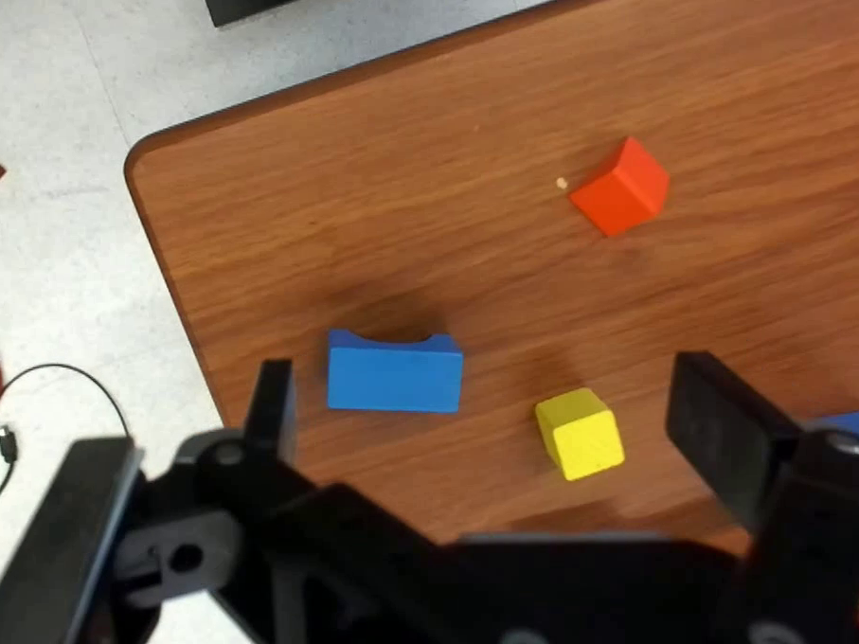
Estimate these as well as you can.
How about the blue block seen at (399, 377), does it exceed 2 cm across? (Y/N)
Y
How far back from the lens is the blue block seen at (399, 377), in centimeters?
That's 31.4 cm.
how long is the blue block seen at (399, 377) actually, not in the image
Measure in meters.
That's around 0.060 m.
